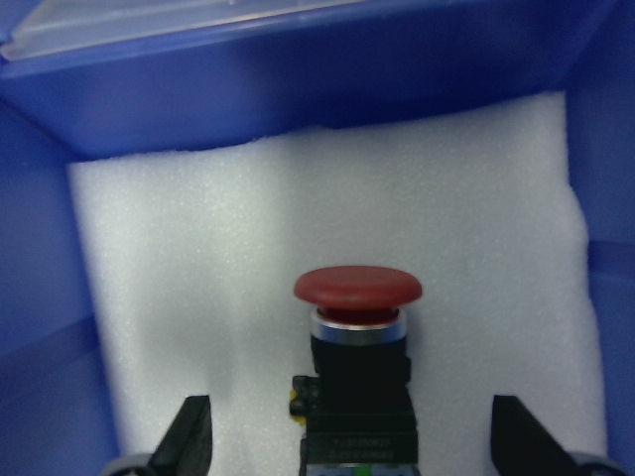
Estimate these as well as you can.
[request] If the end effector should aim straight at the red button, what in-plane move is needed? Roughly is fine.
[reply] Left: 0.00 meters, up: 0.05 meters.
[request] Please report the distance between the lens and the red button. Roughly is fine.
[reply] Approximately 0.13 meters.
